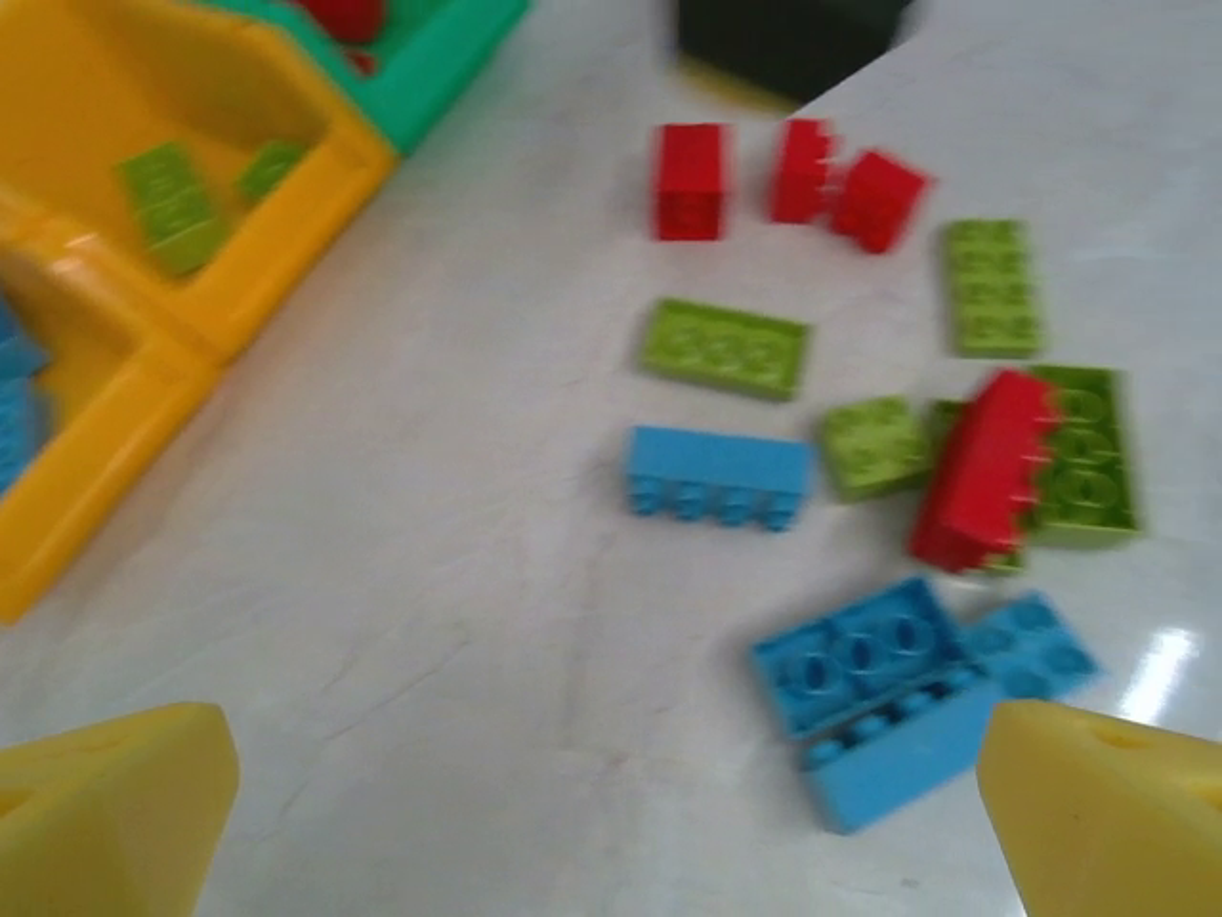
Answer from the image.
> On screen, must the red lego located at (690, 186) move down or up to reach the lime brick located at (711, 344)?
down
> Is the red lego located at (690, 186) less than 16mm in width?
no
